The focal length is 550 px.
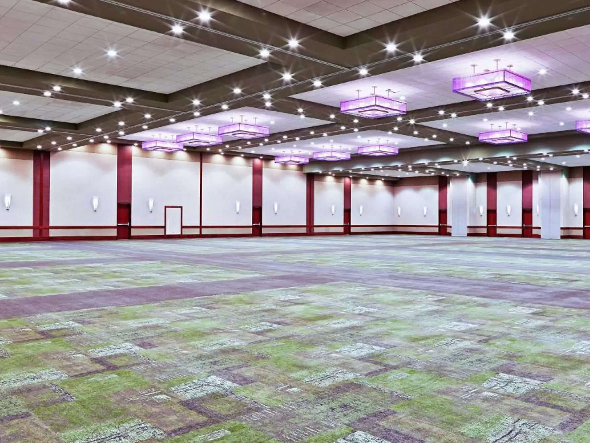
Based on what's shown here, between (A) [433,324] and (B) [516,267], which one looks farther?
(B) [516,267]

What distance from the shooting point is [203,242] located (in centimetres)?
2993

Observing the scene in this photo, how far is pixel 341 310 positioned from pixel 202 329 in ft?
7.33

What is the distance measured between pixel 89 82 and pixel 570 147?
70.1 feet

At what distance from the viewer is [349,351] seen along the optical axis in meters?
5.78

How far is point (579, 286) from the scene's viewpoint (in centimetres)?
1099

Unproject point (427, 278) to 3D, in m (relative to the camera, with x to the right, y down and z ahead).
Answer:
(3.09, 1.30, 12.53)

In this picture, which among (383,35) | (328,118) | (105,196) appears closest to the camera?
(383,35)

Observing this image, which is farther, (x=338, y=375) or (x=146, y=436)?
(x=338, y=375)

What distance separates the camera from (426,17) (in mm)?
10941

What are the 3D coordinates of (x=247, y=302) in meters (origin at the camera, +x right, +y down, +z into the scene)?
(-0.75, 1.30, 9.10)

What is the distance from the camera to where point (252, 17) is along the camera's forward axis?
430 inches

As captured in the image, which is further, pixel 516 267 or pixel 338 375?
pixel 516 267

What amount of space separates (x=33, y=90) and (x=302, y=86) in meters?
8.34

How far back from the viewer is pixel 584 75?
15.1 meters

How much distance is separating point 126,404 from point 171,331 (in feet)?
8.43

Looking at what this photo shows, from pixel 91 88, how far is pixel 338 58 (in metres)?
9.07

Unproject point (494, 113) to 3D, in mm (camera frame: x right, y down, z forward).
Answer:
(7802, -4226, 20673)

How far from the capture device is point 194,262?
55.5 ft

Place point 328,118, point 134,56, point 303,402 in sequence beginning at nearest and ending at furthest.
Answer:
point 303,402
point 134,56
point 328,118

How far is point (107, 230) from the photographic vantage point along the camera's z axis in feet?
108

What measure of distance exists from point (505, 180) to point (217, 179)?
22197 mm

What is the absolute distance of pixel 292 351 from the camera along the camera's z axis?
19.1 feet
